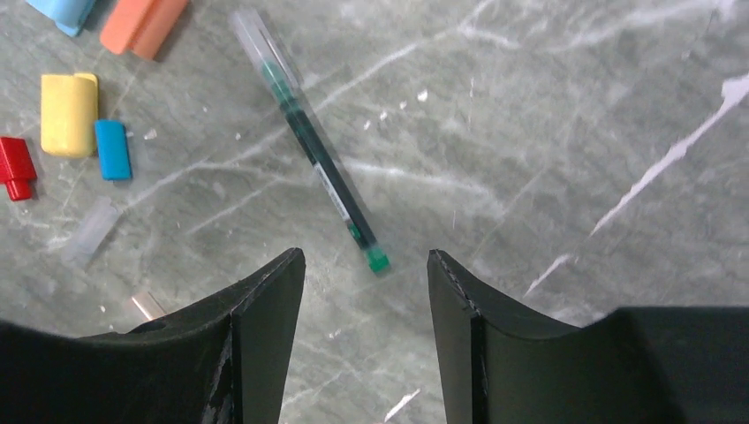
Query: If you listed the objects in the order a Hebrew reader scans a line, which comes last, the green pen @ x=318, y=150 or the orange highlighter cap @ x=144, y=25?
a: the orange highlighter cap b: the green pen
Result: a: the orange highlighter cap
Query: If the photo were rotated 90 degrees counterclockwise, would the green pen @ x=318, y=150 appear below or above the orange highlighter cap @ x=144, y=25?
a: below b: above
Result: b: above
